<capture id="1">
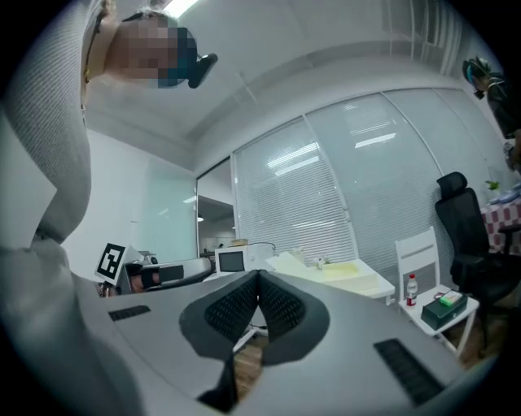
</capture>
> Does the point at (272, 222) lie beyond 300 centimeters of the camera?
No
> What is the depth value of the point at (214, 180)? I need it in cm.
I'd estimate 208 centimeters.
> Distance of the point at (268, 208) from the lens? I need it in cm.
Its depth is about 127 centimeters.
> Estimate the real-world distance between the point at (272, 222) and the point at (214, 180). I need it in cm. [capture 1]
Roughly 143 centimeters in a straight line.
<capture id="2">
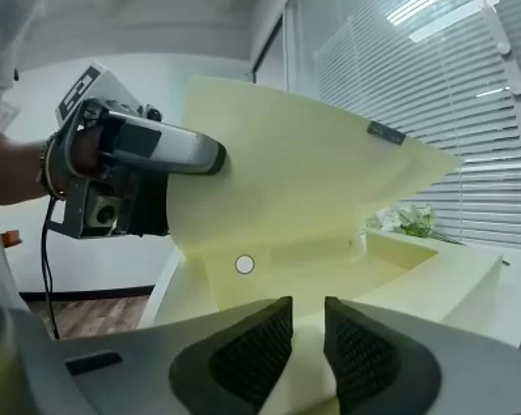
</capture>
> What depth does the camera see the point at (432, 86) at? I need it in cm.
Close to 34 centimeters.
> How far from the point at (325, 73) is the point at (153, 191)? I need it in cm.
It's about 99 centimeters.
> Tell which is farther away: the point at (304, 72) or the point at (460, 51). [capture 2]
I'd go with the point at (304, 72).
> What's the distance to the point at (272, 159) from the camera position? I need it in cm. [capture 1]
137 centimeters or so.
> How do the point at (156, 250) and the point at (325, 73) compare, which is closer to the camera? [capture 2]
That's the point at (325, 73).
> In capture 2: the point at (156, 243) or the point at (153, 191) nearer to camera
Looks like the point at (153, 191).
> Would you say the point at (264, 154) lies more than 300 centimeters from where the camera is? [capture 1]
No
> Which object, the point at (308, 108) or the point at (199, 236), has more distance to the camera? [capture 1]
The point at (199, 236).
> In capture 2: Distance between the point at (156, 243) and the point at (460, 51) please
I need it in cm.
Somewhere around 239 centimeters.
